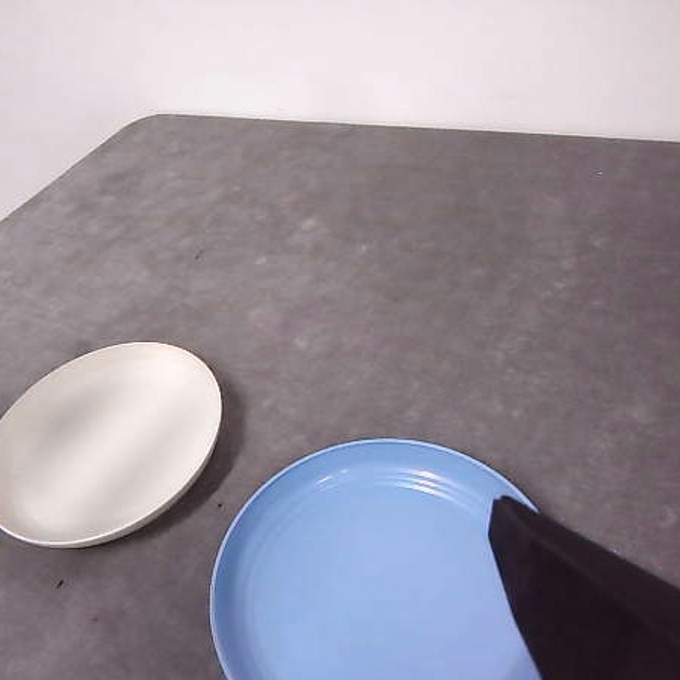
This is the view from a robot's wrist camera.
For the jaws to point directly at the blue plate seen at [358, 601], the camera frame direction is down.
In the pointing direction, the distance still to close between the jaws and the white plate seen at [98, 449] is 0.384 metres.
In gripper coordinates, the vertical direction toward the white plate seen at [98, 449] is down.
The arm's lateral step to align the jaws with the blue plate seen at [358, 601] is 0.068 metres to the right.
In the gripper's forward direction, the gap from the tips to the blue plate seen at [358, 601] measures 0.218 metres.
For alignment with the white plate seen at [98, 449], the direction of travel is left.
